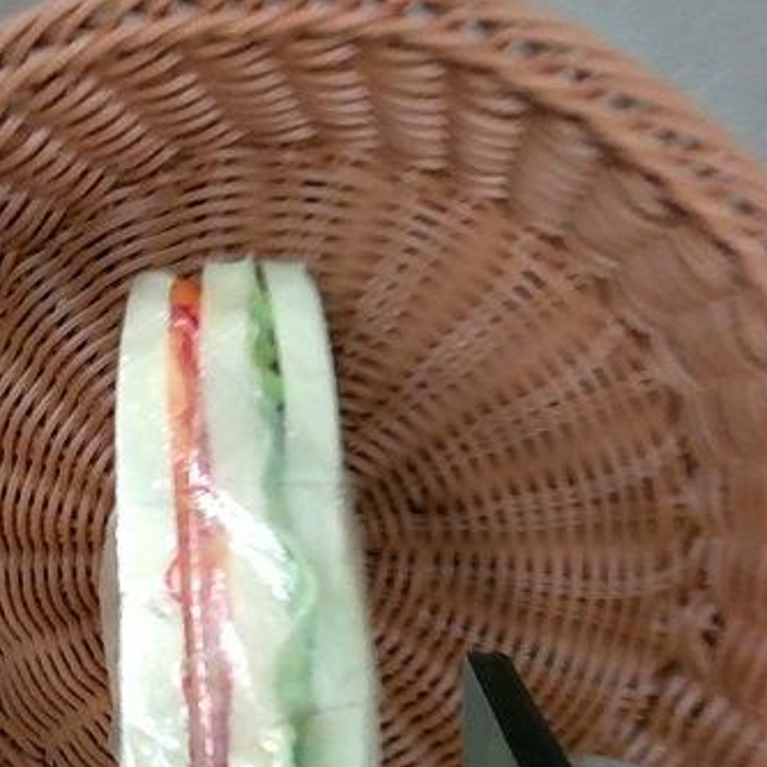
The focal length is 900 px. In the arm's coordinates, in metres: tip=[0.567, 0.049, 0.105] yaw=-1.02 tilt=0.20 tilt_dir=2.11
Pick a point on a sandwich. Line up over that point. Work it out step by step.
Sandwich: at (242, 583)
Spot straight below the gripper: (208, 603)
Error right in the image ≈ 0.006 m
Error up in the image ≈ 0.002 m
Image right, in the arm's axes = (cos(yaw), sin(yaw)) = (cos(-1.02), sin(-1.02)) = (0.523, -0.852)
Image up, in the arm's axes = (-sin(yaw), cos(yaw)) = (0.852, 0.523)
Move = error right · image right + error up · image up = 0.006 · (0.523, -0.852) + 0.002 · (0.852, 0.523) = (0.005, -0.004) m
Goal = tip + move = (0.567, 0.049) + (0.005, -0.004) = (0.572, 0.045) m
Distance to move = √(0.005² + (-0.004)²) = 0.006 m
Lined up already (within 0.02 m)? 0.006 < 0.02, so yes
